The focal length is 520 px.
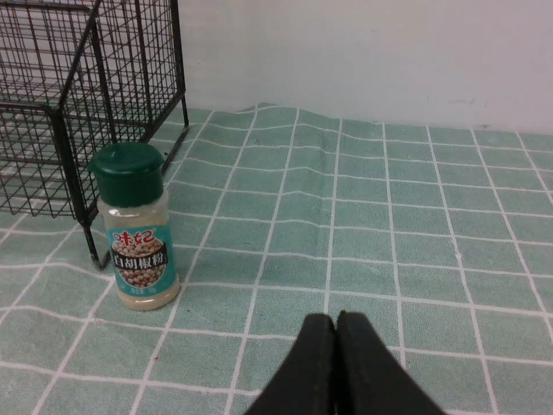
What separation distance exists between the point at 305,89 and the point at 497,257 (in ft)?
0.945

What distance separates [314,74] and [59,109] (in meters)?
0.318

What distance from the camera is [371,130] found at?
0.567m

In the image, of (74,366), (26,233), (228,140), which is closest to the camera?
(74,366)

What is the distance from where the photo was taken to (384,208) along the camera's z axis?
443 millimetres

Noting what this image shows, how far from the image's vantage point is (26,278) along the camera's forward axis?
1.214ft

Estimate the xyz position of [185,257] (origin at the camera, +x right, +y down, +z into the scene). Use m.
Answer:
(-0.066, 0.037, 0.388)

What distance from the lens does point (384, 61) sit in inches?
21.60

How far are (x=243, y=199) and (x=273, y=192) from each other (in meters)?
0.027

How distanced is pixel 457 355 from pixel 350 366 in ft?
0.814

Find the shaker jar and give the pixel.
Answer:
[136, 227]

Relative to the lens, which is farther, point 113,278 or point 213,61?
point 213,61

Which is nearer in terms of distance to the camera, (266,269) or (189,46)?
(266,269)

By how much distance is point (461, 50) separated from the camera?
0.532 metres

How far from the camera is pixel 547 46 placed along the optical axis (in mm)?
519

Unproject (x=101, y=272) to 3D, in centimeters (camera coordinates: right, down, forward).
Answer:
(-12.2, 4.5, 37.6)

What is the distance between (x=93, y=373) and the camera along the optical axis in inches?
11.98

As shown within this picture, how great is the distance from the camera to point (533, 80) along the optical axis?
0.540m
